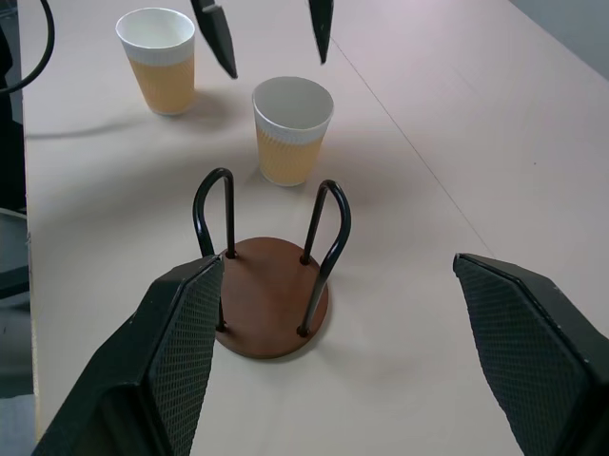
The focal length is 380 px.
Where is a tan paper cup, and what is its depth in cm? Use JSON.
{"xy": [157, 35], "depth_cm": 38.0}
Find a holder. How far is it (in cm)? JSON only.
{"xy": [273, 301], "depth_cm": 30.1}
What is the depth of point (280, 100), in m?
0.34
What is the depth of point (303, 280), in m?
0.32
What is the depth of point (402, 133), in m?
0.44
